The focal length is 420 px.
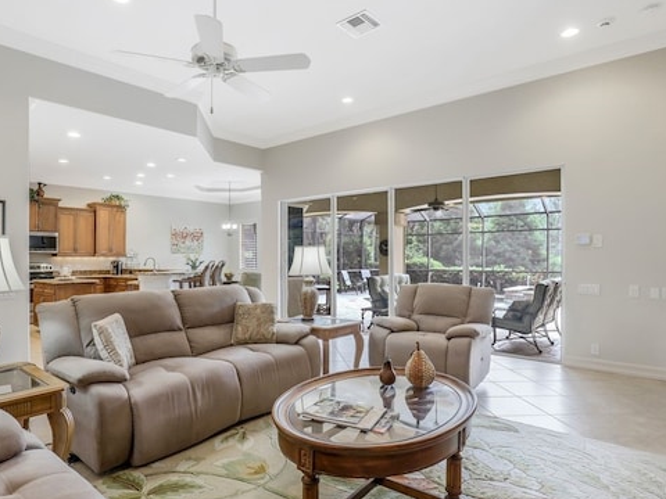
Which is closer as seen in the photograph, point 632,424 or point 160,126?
point 632,424

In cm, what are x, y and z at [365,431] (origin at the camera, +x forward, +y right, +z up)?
(186, 14, -80)

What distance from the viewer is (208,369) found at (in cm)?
286

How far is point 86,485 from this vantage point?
4.65 feet

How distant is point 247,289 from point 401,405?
229 centimetres

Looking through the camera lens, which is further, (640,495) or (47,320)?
(47,320)

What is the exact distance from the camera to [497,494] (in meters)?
2.27

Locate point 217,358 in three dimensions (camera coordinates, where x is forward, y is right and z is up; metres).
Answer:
(3.15, -0.88, -0.83)

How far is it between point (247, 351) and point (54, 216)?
712cm

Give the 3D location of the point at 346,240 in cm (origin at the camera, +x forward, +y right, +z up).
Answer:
(705, 20, 14)

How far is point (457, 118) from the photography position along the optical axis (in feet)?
18.6

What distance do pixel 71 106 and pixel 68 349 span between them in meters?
2.81

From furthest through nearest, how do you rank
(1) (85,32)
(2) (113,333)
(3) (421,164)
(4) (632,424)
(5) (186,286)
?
(5) (186,286) > (3) (421,164) > (1) (85,32) > (4) (632,424) > (2) (113,333)

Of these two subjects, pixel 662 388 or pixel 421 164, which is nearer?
pixel 662 388

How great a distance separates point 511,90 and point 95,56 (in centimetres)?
469

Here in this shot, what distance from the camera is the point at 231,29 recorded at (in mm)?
3933

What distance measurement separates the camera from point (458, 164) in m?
5.65

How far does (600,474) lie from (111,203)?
9.45 meters

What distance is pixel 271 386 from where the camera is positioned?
10.7 ft

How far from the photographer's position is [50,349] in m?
2.73

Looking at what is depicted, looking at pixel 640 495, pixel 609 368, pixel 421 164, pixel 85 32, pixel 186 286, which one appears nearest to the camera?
pixel 640 495

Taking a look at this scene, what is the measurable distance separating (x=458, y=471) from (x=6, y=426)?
1941 mm

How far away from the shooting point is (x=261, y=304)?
378cm
